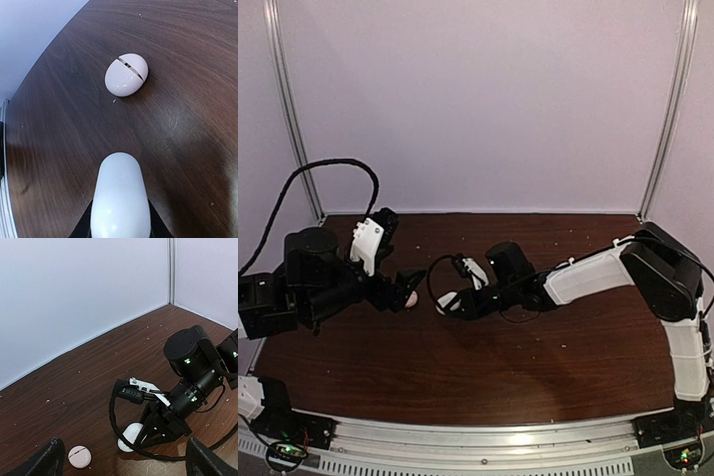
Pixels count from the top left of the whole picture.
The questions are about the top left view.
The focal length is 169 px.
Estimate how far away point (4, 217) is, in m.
0.255
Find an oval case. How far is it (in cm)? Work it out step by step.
Pixel: (127, 74)
Edges: (109, 91), (142, 58)
Size in the image = √((142 − 109)² + (91 − 58)²) = 47 px
Actual size ≈ 5.1 cm
Distance = focal length × actual size / size in the image = 169 × 5.1 / 47 = 18.3 cm
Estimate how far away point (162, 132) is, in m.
0.142
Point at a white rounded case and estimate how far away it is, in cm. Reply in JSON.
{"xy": [119, 190], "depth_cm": 7.3}
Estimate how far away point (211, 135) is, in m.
0.116
